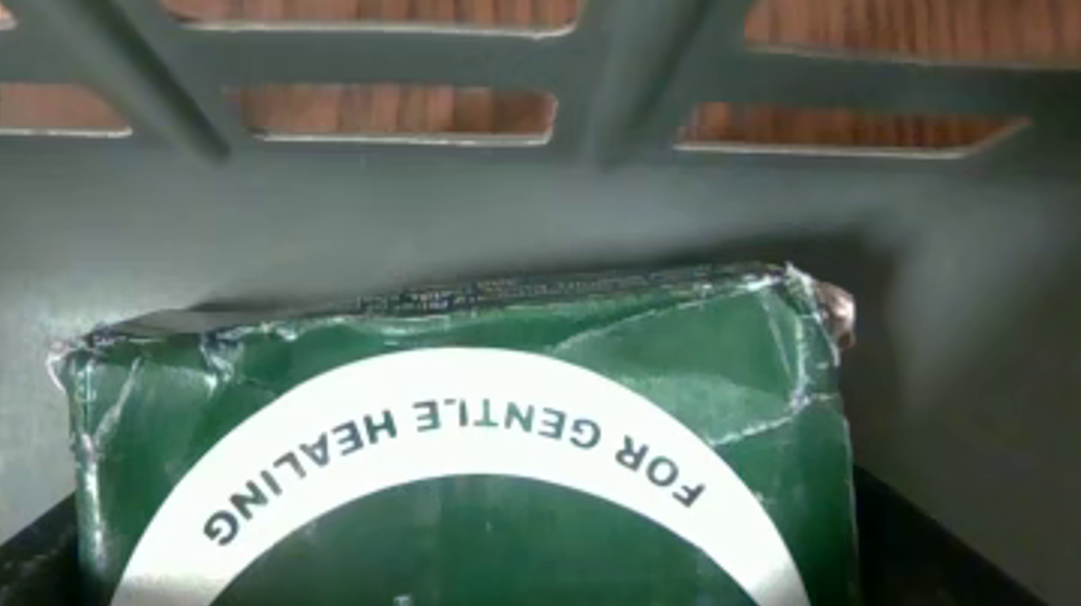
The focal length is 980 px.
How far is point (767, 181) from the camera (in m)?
0.09
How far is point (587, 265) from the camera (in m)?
0.10
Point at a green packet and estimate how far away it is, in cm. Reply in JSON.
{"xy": [466, 502], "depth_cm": 6.9}
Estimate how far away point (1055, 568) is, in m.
0.10
